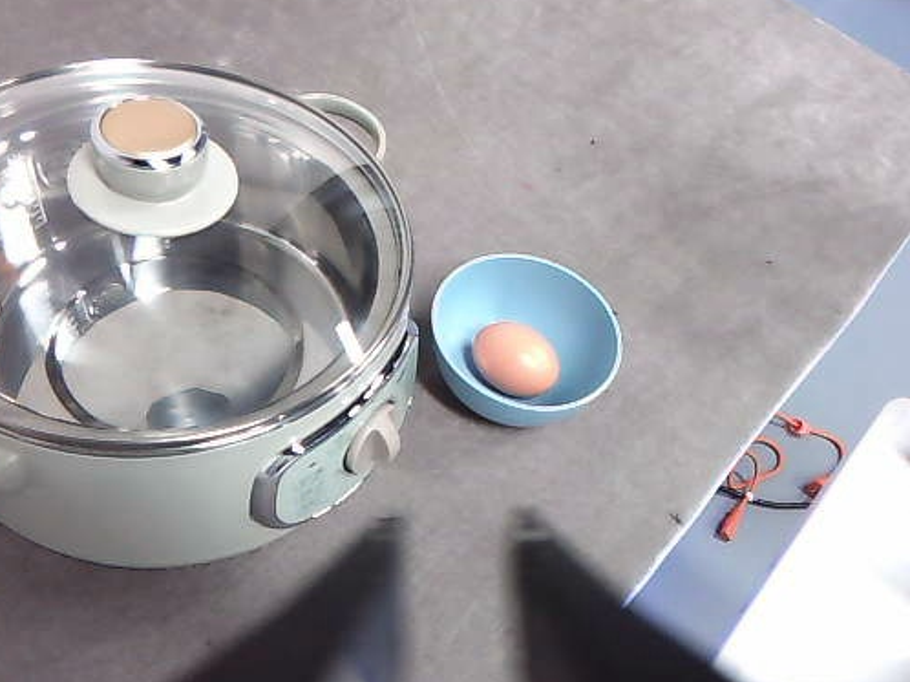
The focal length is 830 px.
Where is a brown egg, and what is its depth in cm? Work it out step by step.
Pixel: (518, 357)
Edges: (490, 325), (541, 394)
Size in pixels = sqrt((541 - 490)^2 + (394 - 325)^2) = 86 px
Real size: about 5.4 cm
Distance = focal length * real size / size in pixels = 830 * 5.4 / 86 = 52.1 cm
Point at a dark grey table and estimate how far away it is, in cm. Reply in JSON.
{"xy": [625, 95], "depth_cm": 74.0}
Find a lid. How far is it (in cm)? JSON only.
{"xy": [134, 275], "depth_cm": 47.2}
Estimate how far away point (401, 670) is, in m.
0.426
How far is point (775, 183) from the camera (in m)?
0.705
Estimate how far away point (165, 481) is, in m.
0.343
